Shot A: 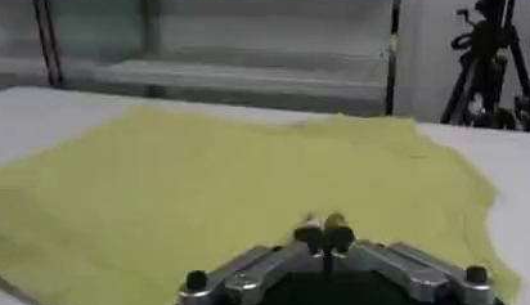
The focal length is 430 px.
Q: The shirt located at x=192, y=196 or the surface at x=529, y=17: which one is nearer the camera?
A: shirt located at x=192, y=196
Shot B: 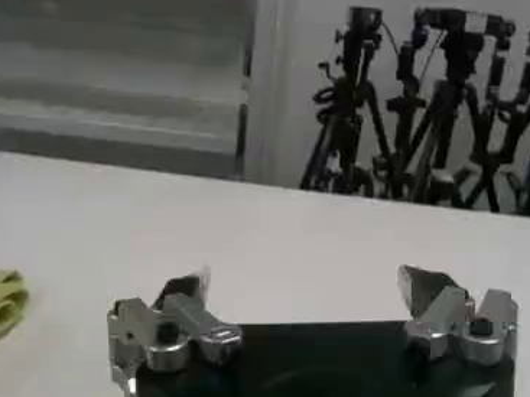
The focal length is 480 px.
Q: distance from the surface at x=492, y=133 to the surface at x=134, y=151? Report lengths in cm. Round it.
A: 107
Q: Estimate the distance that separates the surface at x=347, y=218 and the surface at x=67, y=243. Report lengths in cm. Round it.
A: 31
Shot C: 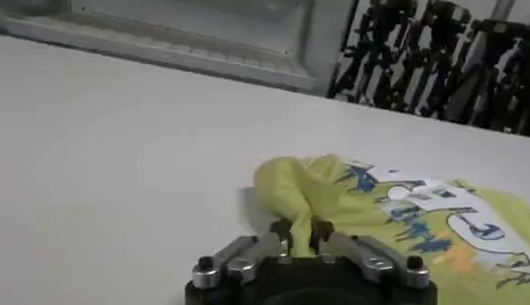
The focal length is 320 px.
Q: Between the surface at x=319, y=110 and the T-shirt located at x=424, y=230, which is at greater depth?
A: surface at x=319, y=110
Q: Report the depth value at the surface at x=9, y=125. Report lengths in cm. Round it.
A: 28
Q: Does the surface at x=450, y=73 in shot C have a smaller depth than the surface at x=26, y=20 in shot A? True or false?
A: true
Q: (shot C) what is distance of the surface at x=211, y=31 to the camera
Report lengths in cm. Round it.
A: 128
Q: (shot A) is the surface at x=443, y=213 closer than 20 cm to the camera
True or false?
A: false
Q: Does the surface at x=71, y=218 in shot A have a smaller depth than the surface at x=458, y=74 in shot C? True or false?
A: true
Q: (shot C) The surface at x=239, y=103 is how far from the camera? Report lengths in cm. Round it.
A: 46
